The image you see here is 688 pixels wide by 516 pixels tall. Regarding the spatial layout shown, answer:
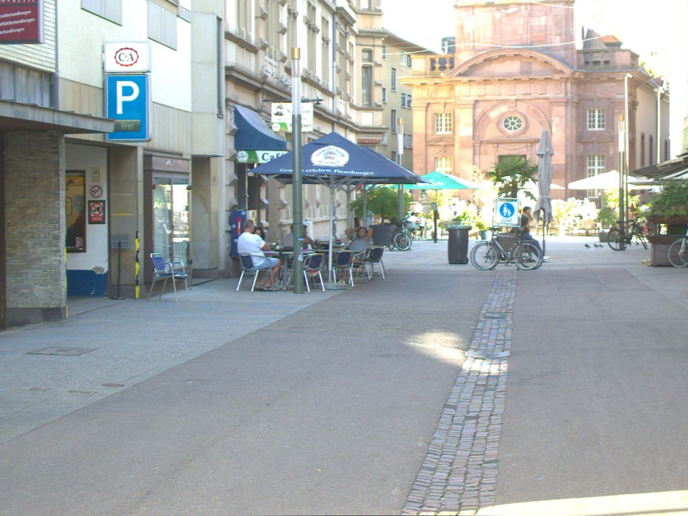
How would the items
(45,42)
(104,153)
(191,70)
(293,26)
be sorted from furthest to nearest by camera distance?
1. (293,26)
2. (191,70)
3. (104,153)
4. (45,42)

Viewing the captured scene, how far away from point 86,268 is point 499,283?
405 inches

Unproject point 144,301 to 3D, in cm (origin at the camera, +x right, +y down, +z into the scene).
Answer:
(-327, 70, 2416)

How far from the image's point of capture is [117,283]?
2491 cm

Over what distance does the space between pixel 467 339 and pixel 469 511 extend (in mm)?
10503

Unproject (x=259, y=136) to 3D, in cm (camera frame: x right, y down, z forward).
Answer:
(-187, -269, 3282)

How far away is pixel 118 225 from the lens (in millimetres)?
24858

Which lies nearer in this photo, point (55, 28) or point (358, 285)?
point (55, 28)

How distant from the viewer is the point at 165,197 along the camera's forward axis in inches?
990

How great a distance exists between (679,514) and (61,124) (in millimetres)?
11322

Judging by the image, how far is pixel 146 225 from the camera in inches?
977

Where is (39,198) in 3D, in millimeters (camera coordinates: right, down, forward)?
(-4129, -800, 20042)

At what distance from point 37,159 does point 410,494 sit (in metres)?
12.8

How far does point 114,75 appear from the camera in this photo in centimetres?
2256

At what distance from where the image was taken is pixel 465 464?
9.48 meters

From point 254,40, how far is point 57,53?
1408cm

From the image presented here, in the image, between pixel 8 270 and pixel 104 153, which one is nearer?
pixel 8 270

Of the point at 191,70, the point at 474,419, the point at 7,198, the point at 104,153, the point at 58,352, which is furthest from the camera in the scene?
the point at 191,70

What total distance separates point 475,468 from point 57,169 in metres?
11.9

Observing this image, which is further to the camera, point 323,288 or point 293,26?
point 293,26

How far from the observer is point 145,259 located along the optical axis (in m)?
24.8

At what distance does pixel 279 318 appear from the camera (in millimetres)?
20954

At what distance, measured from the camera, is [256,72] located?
32.8 m
